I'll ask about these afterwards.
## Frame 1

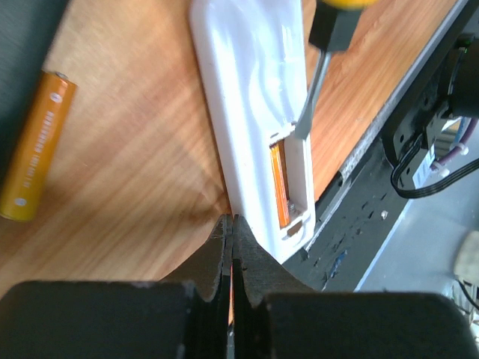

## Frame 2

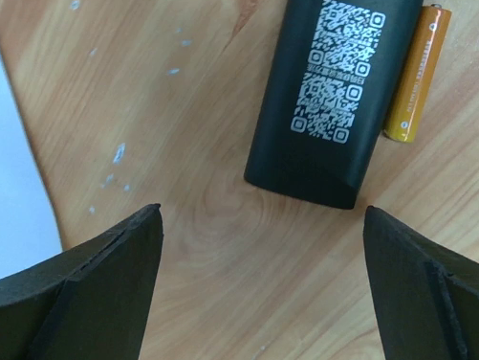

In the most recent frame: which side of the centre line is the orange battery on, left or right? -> right
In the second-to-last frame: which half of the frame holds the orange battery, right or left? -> left
